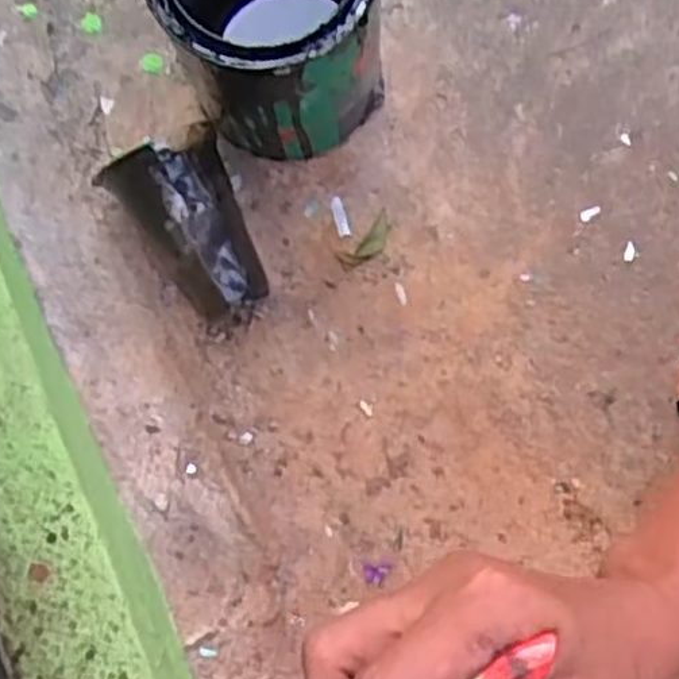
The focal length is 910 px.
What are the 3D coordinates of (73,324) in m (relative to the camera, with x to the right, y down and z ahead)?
(-0.139, -0.008, 0.481)

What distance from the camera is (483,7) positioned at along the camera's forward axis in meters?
0.500

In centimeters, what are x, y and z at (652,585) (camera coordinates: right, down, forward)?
(10.3, 8.0, 30.0)

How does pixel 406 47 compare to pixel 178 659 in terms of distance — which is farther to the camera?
pixel 406 47

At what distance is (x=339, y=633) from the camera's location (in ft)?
0.907

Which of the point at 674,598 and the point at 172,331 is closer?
the point at 674,598

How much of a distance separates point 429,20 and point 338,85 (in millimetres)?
117

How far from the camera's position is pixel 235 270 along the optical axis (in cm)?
45.3

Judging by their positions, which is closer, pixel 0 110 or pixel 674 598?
pixel 674 598

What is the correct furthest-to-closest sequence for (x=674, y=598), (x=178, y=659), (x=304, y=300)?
1. (x=304, y=300)
2. (x=178, y=659)
3. (x=674, y=598)

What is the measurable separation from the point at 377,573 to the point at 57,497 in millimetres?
163

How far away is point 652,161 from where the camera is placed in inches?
19.19

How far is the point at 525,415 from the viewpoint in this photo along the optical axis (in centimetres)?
47.8

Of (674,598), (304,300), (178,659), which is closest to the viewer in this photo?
(674,598)

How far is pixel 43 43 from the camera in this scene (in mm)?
500

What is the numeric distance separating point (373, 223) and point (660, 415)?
0.599 feet

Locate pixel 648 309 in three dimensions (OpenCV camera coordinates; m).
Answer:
(0.165, -0.016, 0.480)

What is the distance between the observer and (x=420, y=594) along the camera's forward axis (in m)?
0.279

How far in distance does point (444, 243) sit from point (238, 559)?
0.644ft

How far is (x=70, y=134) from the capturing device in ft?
1.626

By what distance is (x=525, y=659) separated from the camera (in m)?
0.259

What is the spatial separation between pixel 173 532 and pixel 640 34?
36.7 cm

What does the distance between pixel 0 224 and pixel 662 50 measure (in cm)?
36.8
